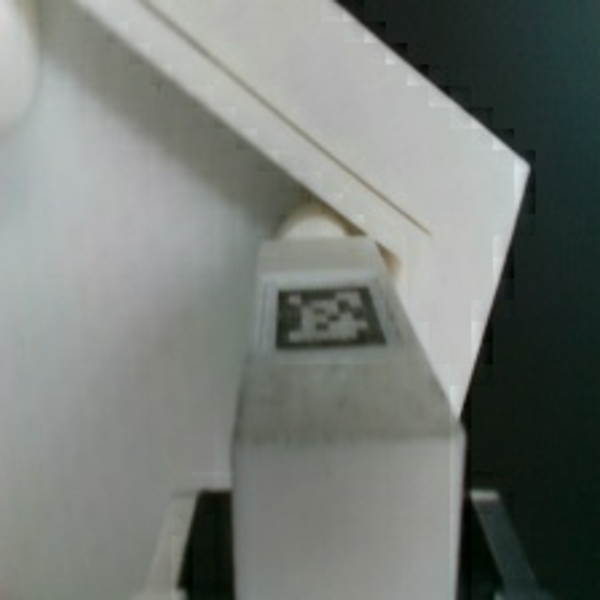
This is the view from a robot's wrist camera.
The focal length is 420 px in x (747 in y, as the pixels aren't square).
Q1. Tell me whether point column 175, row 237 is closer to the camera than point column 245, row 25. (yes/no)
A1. no

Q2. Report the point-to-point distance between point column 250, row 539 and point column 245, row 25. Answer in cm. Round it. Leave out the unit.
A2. 8

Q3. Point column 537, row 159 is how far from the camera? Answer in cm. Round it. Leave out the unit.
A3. 14

